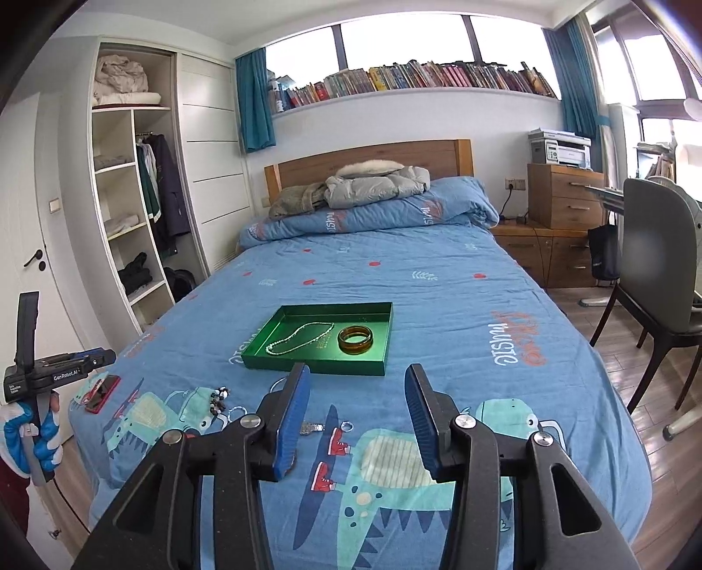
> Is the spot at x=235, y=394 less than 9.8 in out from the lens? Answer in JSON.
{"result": false}
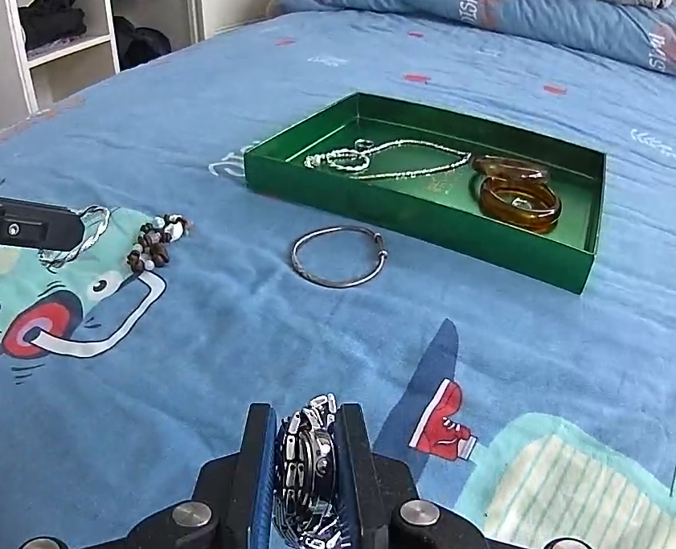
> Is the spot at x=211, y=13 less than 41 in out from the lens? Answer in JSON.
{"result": false}
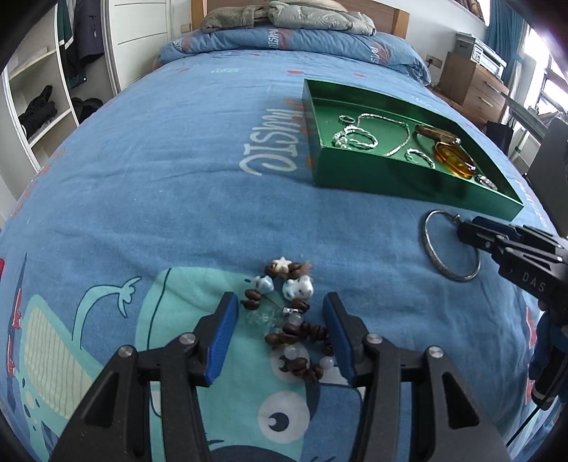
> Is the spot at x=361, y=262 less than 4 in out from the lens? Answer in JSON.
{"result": false}
